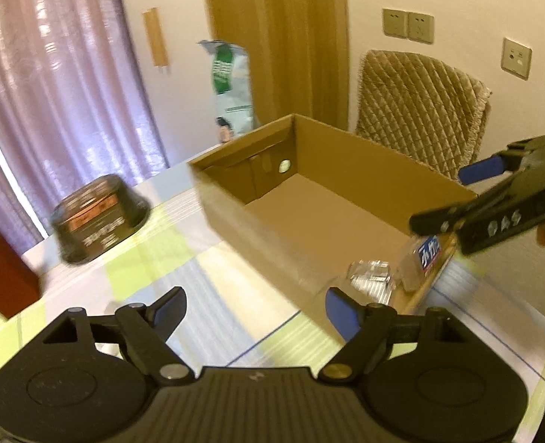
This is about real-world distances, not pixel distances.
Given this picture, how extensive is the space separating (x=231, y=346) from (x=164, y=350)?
265 millimetres

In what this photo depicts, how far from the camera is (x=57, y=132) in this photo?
0.983 metres

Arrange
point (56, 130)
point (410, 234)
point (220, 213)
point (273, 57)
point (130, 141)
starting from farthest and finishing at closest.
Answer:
point (130, 141)
point (56, 130)
point (273, 57)
point (410, 234)
point (220, 213)

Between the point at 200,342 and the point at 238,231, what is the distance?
0.148 m

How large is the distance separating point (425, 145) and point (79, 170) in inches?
58.80

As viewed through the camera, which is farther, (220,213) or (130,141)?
(130,141)

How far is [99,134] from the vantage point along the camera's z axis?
1127 millimetres

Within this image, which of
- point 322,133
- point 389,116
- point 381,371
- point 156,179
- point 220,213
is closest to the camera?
point 381,371

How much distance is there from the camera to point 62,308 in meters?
0.342

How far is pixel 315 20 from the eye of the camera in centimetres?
65.3

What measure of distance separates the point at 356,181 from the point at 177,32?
658 mm

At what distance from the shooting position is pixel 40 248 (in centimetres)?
44.5

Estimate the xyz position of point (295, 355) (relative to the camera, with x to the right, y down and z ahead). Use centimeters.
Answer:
(2.8, 15.2, 29.2)

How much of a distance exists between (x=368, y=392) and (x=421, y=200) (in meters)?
0.357

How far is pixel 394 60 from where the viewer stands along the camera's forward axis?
25.79 inches

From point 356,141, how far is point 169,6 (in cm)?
67.9

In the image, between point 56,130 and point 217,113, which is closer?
point 217,113

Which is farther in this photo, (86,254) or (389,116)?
(389,116)

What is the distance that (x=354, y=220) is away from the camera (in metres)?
0.440

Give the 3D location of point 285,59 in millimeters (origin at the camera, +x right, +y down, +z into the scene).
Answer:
(40, -442, 669)

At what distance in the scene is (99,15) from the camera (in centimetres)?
79.8

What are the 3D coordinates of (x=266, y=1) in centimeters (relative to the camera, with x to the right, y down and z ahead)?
(-0.7, -54.6, 53.4)

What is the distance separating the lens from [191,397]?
5.0 cm
